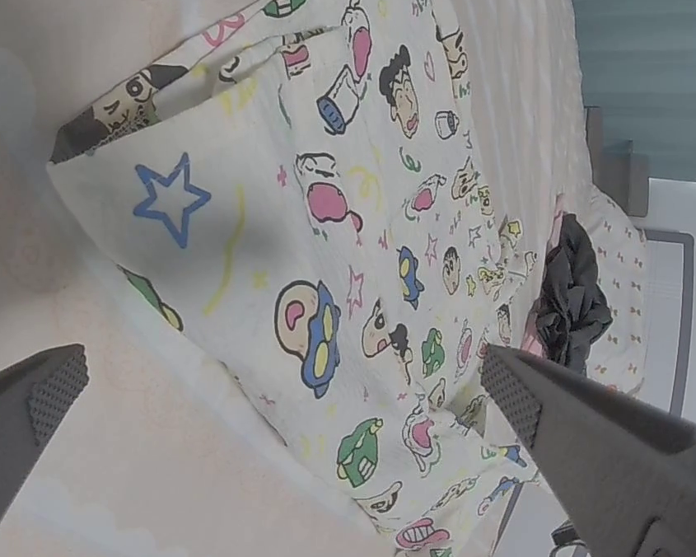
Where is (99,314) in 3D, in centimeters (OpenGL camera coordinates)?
(-8.2, -1.6, -13.2)

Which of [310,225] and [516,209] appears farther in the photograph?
[516,209]

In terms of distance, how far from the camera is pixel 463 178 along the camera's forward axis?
375 mm

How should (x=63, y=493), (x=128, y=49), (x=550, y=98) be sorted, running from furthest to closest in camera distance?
(x=550, y=98) > (x=63, y=493) > (x=128, y=49)

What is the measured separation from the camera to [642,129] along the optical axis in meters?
1.603

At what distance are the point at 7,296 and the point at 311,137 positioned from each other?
0.135 metres

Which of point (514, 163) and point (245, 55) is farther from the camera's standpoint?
point (514, 163)

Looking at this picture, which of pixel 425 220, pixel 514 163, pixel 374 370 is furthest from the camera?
pixel 514 163

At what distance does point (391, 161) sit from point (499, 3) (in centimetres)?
32.4

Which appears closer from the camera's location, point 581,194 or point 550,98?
point 550,98

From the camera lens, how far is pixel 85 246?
12.1 centimetres

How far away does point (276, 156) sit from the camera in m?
0.147

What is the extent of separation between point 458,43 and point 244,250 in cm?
26.7

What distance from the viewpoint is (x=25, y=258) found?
4.19 inches

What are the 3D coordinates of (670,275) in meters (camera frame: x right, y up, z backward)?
(1.240, -0.066, -1.502)

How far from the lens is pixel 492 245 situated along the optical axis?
18.65 inches

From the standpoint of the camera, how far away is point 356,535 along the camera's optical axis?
373 mm

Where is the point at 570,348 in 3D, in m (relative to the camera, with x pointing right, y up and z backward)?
(0.448, -0.160, -0.858)

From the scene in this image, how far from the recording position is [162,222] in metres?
0.114

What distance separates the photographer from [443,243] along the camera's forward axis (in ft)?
1.254

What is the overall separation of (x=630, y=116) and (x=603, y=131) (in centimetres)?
16.7

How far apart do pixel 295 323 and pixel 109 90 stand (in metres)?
0.106

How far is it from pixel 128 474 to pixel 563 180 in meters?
1.025
